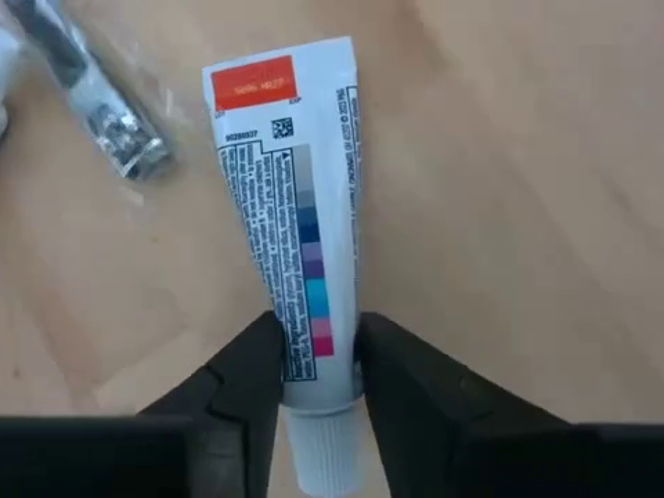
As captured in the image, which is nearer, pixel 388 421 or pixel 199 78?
pixel 388 421

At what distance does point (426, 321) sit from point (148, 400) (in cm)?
8.2

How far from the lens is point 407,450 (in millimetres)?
77

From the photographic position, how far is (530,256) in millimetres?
110

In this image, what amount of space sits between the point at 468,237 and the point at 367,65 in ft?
0.162

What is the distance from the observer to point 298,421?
10.2 centimetres

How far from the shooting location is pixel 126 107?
11.5 centimetres

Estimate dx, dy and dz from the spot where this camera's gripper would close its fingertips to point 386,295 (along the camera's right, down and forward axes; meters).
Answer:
(0.014, -0.008, 0.005)

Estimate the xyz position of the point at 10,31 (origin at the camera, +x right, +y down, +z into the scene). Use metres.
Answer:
(-0.099, -0.067, 0.129)

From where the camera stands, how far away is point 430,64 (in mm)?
112

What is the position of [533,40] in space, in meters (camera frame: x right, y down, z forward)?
(0.046, -0.048, 0.109)

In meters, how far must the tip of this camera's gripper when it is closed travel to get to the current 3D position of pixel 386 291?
0.017

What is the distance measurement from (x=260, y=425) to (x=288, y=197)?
0.049 metres

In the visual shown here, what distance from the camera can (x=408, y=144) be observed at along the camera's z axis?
11.3cm

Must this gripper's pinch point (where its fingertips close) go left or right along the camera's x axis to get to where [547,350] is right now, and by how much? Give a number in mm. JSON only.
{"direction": "right", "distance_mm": 51}

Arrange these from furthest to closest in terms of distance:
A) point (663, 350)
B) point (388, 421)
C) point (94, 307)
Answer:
point (94, 307) > point (663, 350) > point (388, 421)

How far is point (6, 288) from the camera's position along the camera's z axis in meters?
0.132

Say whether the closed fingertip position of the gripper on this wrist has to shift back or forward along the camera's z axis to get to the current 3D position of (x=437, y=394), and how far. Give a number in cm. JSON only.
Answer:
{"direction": "back", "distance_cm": 4.2}

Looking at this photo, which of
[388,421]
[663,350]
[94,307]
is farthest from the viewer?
[94,307]

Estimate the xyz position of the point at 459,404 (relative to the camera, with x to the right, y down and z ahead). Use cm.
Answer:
(1.8, 2.2, 6.5)

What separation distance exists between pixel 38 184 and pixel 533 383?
14.8 cm

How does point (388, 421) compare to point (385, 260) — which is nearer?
point (388, 421)

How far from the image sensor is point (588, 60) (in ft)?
0.352

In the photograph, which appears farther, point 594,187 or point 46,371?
point 46,371

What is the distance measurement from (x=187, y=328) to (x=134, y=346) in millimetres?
18

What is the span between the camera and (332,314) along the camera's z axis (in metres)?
0.097

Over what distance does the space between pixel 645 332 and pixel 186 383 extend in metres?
0.100
